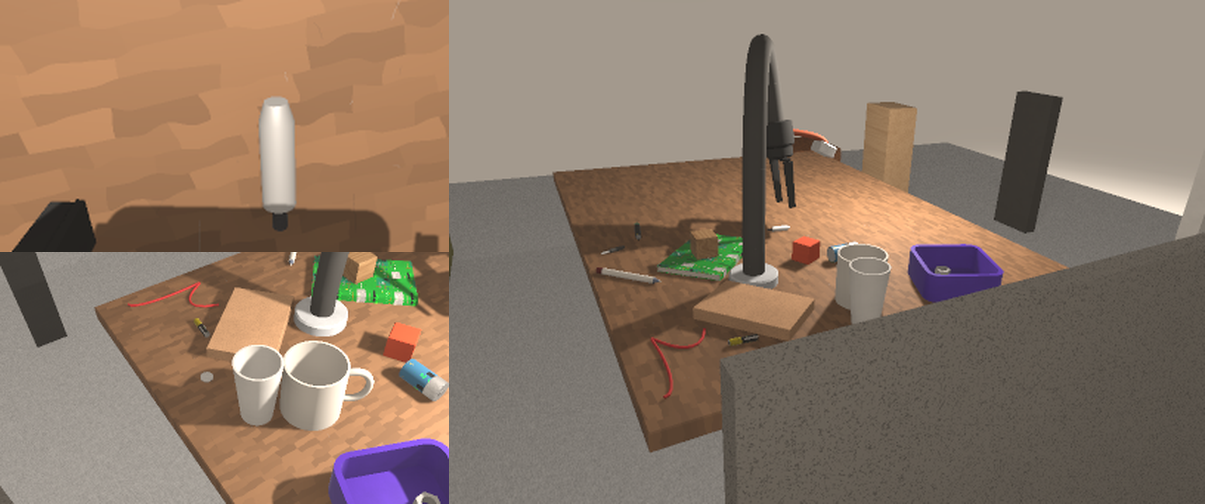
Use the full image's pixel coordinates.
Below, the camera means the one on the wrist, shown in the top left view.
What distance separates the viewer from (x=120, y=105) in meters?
0.19

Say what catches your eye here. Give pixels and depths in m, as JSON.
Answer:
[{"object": "plug", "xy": [278, 160], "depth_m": 0.183}]

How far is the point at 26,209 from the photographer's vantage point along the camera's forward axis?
20.4 centimetres

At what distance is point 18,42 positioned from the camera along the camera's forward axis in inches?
6.95

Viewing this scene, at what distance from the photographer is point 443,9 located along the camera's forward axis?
0.17 metres

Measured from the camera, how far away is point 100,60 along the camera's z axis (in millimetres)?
179

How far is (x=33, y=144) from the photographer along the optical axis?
192 mm

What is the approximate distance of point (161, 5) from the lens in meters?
0.17

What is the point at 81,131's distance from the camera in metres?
0.19
